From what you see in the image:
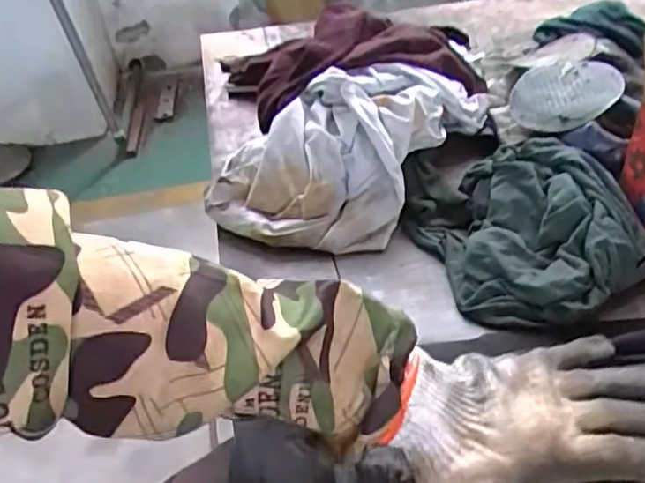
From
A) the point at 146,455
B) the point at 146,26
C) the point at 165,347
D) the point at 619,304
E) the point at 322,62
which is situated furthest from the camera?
the point at 146,26

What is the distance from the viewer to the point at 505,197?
0.555m

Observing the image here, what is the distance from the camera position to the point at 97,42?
1.975 m

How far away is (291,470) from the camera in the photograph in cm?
40.4

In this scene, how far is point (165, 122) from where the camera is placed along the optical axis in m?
1.905

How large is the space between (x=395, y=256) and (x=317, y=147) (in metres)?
0.130

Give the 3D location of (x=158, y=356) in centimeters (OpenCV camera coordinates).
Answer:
(-7.9, 5.6, 29.6)

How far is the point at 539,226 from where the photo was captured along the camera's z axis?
0.522 metres

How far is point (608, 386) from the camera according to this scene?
0.377 m

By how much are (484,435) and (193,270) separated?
187 mm

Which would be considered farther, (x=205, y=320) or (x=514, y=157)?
(x=514, y=157)

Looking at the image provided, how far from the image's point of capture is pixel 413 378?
344 mm

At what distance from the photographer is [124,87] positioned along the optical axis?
6.819ft

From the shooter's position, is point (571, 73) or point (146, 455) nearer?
point (571, 73)

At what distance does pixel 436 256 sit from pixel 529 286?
0.312ft

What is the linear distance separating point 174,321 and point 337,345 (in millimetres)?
92

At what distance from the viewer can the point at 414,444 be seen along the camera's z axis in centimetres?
33.8

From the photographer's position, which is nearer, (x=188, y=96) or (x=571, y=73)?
(x=571, y=73)

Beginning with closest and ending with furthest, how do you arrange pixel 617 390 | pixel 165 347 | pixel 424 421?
pixel 165 347
pixel 424 421
pixel 617 390

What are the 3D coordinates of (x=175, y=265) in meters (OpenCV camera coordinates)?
(-0.075, 0.012, 0.311)

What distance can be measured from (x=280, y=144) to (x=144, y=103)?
1.629m

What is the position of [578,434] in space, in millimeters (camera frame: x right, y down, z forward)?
(153, 116, 350)

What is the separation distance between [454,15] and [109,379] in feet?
2.858
